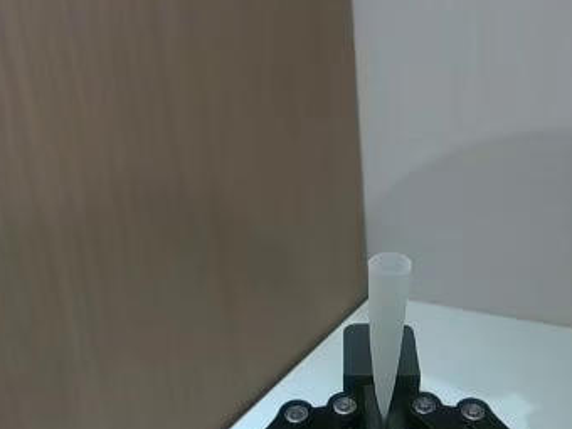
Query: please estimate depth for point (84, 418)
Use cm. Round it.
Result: I'd estimate 50 centimetres.
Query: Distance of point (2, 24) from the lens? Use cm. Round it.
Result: Close to 41 centimetres.
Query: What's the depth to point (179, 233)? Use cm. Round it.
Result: Somewhere near 56 centimetres.
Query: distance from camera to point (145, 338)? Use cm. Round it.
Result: It's 54 centimetres away.
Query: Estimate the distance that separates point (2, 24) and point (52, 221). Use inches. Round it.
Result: That's roughly 5 inches.
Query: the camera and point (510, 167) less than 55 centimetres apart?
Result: no
